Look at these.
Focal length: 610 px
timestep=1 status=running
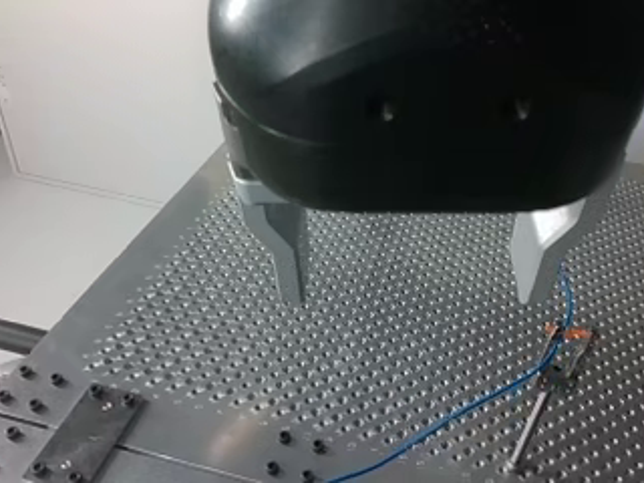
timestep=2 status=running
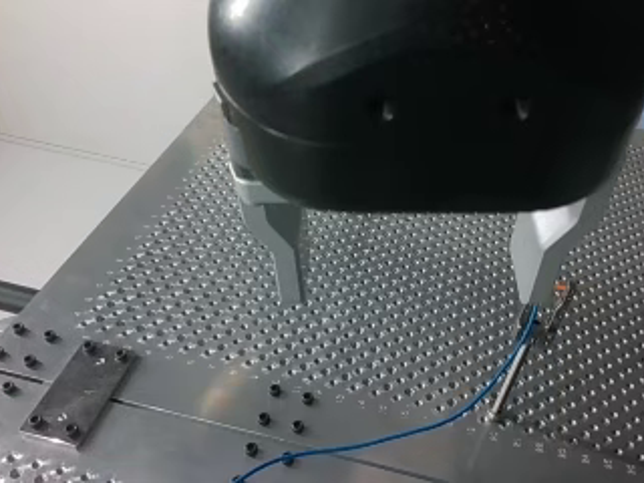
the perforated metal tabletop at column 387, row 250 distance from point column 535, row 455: 11 inches
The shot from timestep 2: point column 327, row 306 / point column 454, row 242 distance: 8 inches
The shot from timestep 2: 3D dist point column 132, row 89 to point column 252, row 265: 51 inches
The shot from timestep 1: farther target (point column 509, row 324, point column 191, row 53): Point column 191, row 53
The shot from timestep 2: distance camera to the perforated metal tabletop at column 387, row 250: 28 inches
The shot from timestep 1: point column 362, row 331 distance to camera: 25 inches
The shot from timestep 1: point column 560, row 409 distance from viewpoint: 22 inches
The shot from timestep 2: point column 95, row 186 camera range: 75 inches
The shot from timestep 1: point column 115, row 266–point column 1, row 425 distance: 9 inches
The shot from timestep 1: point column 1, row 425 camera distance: 21 inches
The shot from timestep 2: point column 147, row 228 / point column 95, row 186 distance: 51 inches
